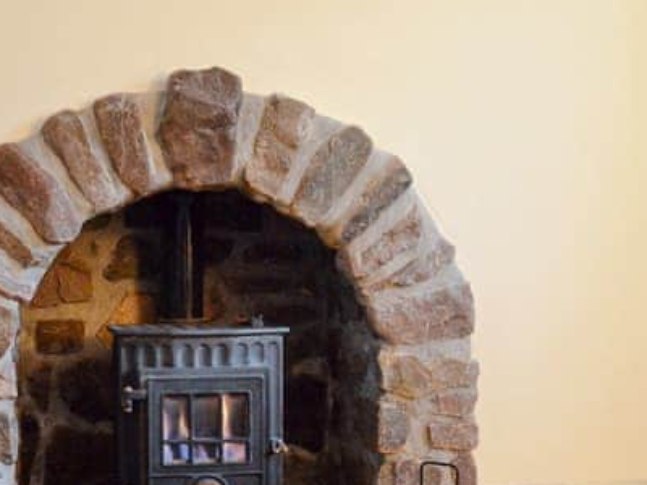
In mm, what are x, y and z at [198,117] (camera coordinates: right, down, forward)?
(-301, -300, 2797)

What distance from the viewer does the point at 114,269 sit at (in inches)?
125

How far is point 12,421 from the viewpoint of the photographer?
2.68 m

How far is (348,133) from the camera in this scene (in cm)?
291

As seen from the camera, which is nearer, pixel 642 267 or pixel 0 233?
pixel 0 233

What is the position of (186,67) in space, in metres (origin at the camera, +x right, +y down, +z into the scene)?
(-0.34, -0.43, 2.86)

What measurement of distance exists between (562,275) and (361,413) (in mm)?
638

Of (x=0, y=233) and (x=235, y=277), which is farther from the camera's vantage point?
(x=235, y=277)

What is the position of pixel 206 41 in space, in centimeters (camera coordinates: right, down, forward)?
(-29, -49, 288)

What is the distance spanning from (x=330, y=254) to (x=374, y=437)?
0.57m

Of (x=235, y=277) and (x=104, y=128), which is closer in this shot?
(x=104, y=128)

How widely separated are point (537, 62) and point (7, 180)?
140 cm

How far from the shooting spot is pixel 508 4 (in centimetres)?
311

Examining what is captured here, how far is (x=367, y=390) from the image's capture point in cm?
301

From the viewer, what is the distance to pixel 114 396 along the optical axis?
2.78 metres

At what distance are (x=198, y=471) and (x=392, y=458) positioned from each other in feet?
1.63

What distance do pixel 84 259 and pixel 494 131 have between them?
1.14 m

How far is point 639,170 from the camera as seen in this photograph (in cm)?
321

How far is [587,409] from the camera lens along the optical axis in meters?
3.16

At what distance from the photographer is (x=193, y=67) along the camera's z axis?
287cm

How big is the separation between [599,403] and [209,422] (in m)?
1.08
